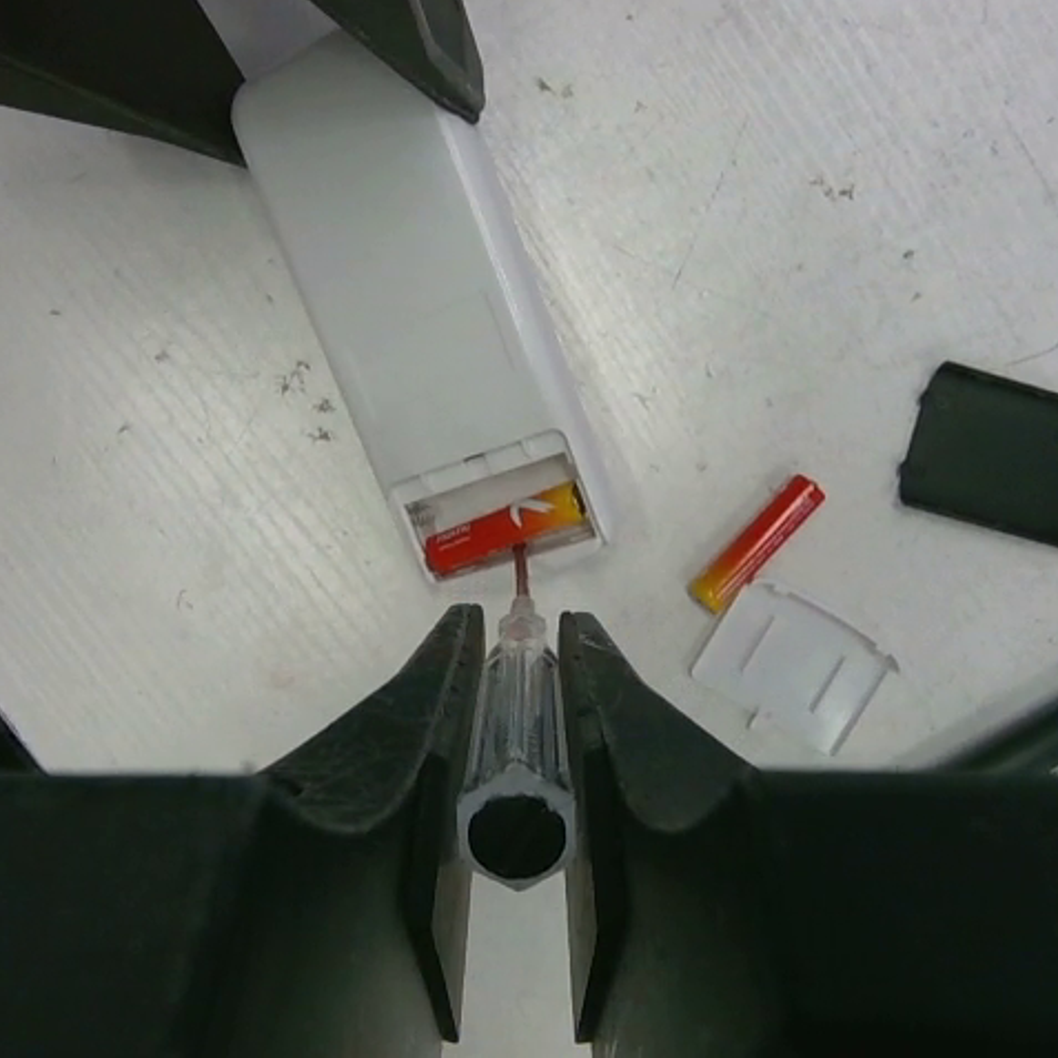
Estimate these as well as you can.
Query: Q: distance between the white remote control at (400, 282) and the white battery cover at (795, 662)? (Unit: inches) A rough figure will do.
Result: Roughly 6 in in a straight line.
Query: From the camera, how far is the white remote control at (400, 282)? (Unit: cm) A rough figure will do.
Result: 20 cm from the camera.
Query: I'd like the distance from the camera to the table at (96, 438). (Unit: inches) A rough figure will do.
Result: Looks like 9 in.
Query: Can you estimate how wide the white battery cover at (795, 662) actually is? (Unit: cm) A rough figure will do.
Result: I'd say 5 cm.
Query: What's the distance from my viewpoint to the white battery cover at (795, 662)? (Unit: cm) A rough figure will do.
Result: Estimated at 24 cm.
